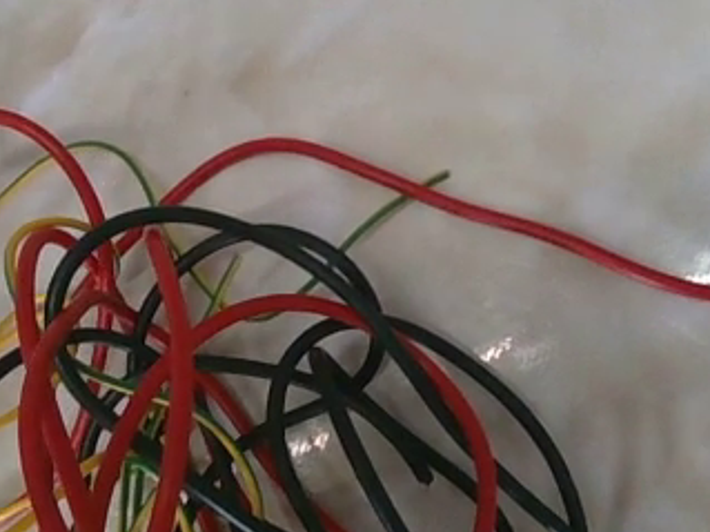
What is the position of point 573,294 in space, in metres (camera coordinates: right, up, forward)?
(0.043, -0.006, 0.173)

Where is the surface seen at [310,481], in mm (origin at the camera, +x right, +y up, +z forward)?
(-9, -46, 185)

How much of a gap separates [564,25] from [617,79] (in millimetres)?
15

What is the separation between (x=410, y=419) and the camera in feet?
0.587

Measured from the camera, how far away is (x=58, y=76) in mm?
205

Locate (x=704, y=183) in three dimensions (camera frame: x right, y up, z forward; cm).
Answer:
(6.6, 1.6, 16.8)

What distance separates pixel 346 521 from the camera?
0.183 metres

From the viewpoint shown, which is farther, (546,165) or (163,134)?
(163,134)

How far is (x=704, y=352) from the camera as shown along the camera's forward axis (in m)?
0.167

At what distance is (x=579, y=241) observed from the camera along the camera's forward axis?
0.172m

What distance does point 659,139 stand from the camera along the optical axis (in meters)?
0.170

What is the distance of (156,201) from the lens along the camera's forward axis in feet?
0.646

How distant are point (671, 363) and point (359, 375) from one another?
0.197ft

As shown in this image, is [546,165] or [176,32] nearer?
[546,165]

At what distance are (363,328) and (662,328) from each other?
0.057 m

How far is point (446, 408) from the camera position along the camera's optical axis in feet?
0.552

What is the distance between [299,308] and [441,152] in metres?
0.044

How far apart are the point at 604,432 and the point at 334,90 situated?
8.9 centimetres

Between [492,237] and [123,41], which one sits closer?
[492,237]

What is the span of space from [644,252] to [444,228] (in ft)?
0.128

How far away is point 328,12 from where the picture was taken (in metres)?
0.189
